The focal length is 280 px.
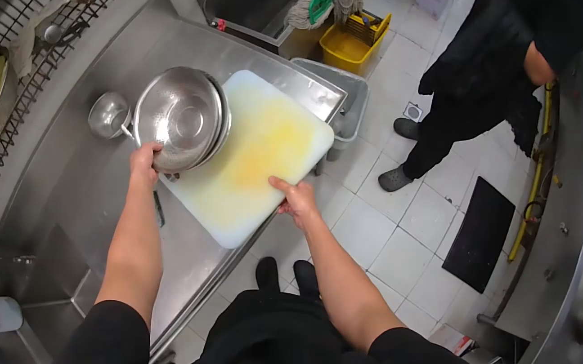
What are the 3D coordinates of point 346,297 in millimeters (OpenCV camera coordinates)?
(96, 187, 420)

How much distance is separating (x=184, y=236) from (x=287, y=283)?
878 millimetres

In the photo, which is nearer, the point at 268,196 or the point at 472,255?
the point at 268,196

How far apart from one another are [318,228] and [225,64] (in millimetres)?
560

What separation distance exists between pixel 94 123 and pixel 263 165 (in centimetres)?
58.3

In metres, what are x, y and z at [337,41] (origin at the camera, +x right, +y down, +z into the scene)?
(0.346, -0.939, 1.685)

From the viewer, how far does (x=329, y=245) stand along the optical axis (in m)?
0.523

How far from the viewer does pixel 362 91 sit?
1166 millimetres

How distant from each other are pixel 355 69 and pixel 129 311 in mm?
1587

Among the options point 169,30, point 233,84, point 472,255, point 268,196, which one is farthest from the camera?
point 472,255

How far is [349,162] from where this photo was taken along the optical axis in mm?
1516

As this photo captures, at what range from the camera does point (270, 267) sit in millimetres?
1445

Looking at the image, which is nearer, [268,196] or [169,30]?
[268,196]

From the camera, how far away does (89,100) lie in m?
0.689

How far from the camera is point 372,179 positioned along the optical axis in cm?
150.5

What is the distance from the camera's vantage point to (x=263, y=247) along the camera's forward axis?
57.96 inches

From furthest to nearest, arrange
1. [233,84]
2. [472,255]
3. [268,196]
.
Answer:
[472,255]
[233,84]
[268,196]

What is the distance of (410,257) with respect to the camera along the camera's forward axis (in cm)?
143.3

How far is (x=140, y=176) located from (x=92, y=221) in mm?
357

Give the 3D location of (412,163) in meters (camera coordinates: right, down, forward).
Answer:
(0.663, -0.097, 1.399)

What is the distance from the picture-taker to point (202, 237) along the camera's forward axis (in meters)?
0.679

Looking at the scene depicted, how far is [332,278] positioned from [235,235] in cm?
26.8
